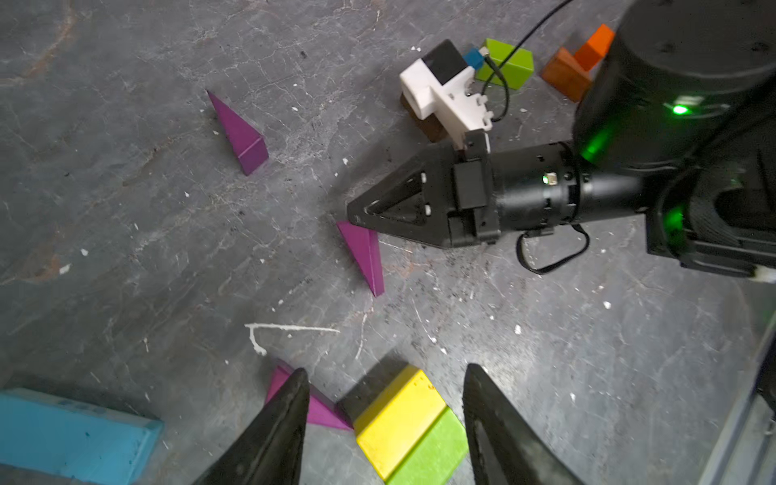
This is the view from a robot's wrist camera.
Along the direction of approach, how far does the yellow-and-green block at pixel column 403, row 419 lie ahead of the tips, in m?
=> 0.05
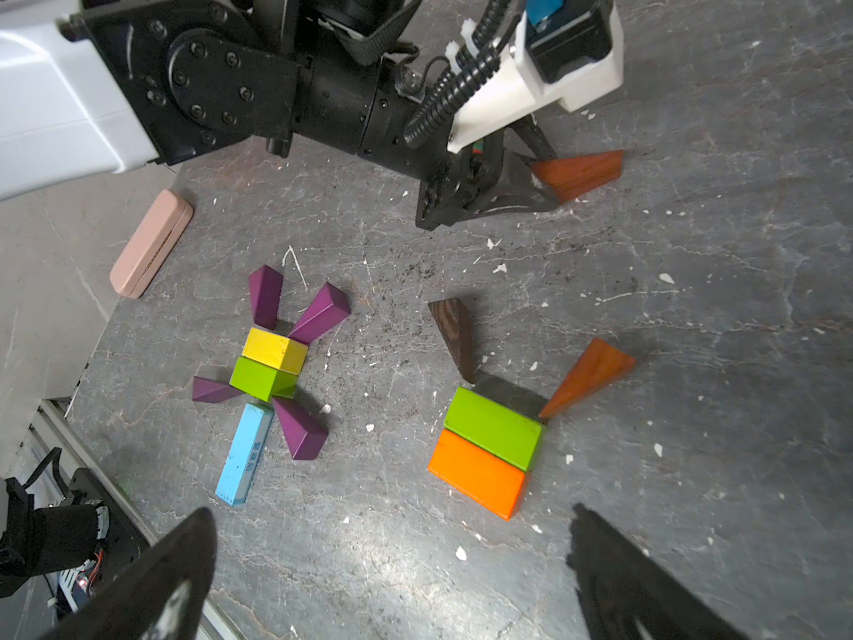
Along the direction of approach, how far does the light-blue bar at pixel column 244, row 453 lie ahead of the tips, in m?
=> 0.19
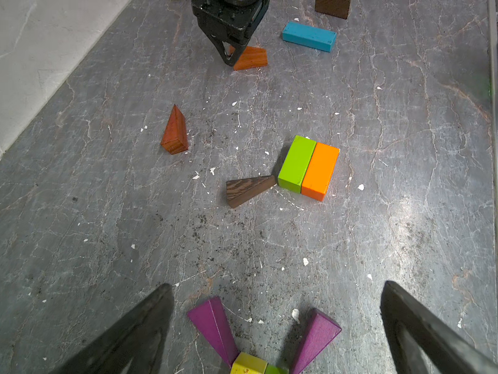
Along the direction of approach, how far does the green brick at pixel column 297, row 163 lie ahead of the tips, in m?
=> 0.17
